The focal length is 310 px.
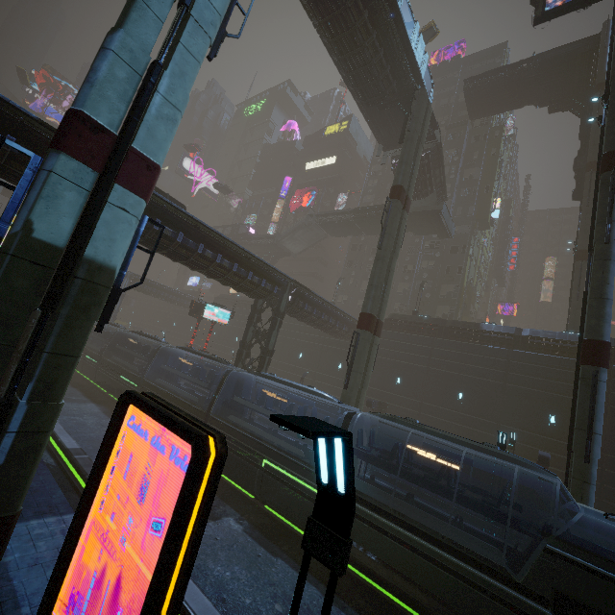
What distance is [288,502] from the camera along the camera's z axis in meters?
13.0

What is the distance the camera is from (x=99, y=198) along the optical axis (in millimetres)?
7391

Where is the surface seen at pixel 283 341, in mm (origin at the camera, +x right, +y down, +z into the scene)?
(-3027, 4385, 39531)

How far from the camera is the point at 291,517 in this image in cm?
1283

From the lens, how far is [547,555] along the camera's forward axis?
8.17 meters

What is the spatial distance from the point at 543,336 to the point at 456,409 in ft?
29.5

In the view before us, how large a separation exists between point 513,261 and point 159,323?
67.4 meters

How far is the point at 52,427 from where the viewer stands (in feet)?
24.0

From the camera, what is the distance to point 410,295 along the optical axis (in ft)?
138

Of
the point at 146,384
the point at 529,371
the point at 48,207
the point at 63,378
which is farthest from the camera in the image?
the point at 529,371

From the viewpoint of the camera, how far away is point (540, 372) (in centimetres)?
2352

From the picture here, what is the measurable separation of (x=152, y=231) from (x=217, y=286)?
56.0 m

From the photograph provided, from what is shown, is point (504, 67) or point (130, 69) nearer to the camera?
point (130, 69)

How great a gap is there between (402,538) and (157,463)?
1316 centimetres

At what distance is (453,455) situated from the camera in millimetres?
12102

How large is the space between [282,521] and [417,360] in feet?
64.0

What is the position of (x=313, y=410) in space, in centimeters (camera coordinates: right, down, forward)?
(32, 526, 1566)

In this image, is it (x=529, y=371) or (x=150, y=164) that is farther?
(x=529, y=371)

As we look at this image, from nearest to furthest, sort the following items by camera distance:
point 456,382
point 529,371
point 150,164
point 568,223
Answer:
point 150,164
point 529,371
point 456,382
point 568,223

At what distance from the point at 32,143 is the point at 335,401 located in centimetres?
1618

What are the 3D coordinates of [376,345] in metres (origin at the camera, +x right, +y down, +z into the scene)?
(4.41, 2.44, 19.75)

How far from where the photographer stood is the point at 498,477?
23.2 meters
